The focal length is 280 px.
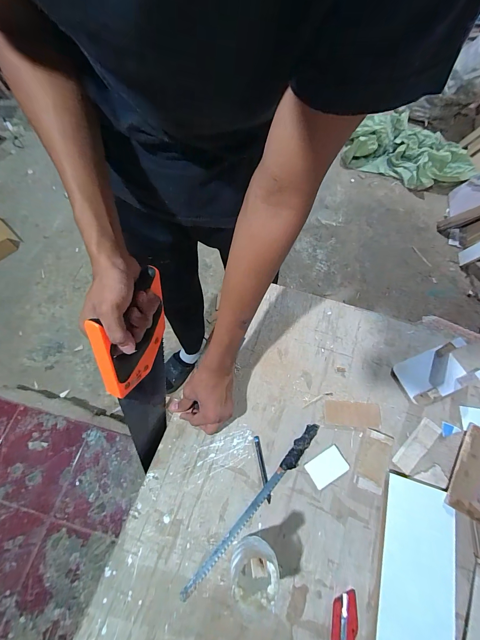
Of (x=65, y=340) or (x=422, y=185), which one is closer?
(x=65, y=340)

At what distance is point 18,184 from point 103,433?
5.547ft

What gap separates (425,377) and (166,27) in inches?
23.66

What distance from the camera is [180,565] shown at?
0.42m

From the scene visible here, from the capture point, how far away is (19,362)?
1.24 m

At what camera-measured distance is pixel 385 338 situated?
0.57 m

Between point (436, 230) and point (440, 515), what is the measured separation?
5.152ft

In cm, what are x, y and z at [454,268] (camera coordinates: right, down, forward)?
(112.3, -27.0, 147.5)

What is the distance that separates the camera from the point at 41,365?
1.25m

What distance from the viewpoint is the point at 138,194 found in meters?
0.46

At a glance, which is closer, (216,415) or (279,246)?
(279,246)

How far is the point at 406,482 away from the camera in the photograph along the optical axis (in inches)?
17.63

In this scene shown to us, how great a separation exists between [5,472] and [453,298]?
2.00 m

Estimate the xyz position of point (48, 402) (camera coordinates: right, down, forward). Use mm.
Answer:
(-750, 322, 1106)

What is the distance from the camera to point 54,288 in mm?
1448

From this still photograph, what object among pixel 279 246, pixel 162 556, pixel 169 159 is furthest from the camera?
pixel 162 556

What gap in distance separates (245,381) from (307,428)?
14.0cm

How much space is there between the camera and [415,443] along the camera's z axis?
1.584ft

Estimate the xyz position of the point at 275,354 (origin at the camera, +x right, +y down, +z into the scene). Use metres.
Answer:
(0.071, 0.069, 0.563)

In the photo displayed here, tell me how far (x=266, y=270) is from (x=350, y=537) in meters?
0.43

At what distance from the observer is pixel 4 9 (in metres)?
0.27

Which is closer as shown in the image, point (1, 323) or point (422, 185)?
point (1, 323)

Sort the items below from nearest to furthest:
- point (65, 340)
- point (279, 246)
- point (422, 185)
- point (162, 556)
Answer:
point (279, 246), point (162, 556), point (65, 340), point (422, 185)
